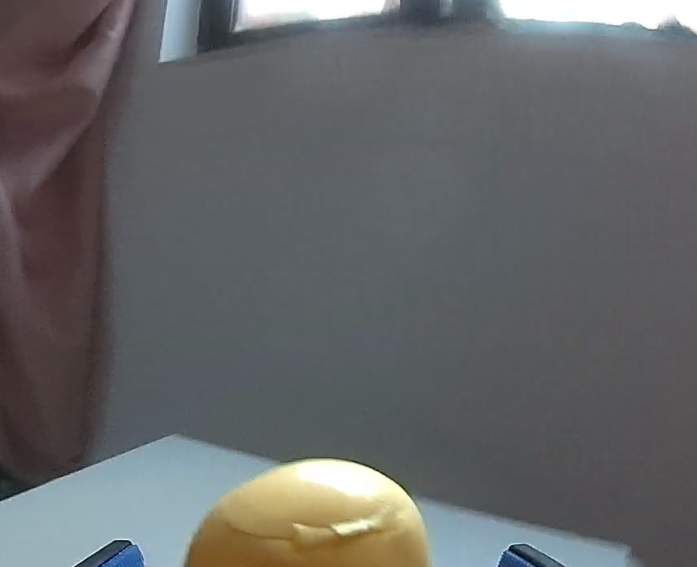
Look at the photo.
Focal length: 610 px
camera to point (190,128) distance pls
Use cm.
101.0 centimetres

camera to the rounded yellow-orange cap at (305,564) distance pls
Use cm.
10.2 centimetres

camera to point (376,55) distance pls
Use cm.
85.4 centimetres

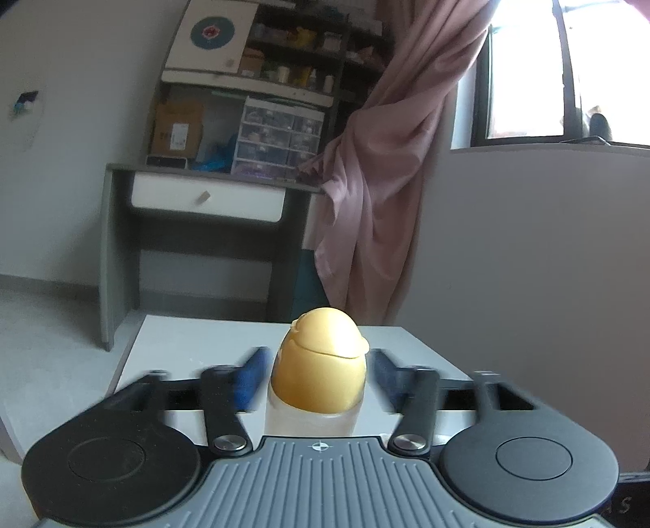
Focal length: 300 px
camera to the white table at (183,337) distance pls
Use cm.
33.7 centimetres

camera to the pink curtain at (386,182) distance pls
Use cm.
111.9 centimetres

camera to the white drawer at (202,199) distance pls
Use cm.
97.7 centimetres

